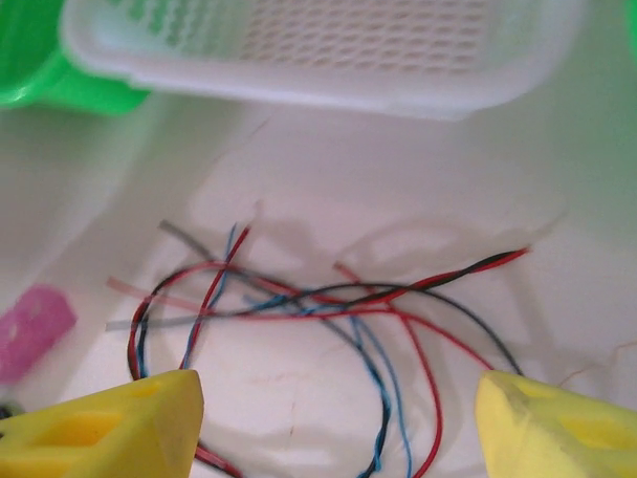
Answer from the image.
**To move the white basket at pixel column 415, row 55 to the centre of the picture, should it be slid left or right?**
left

**Would you need to subtract from the green basket at pixel column 26, row 82's x-coordinate to reach the centre's x?**
no

